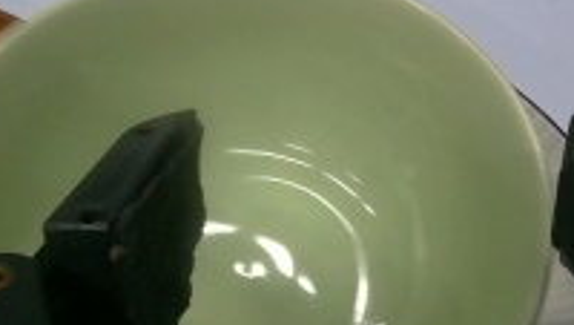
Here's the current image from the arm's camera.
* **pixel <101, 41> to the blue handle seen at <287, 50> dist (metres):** can't see any blue handle
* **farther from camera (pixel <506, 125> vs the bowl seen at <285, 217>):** bowl seen at <285, 217>
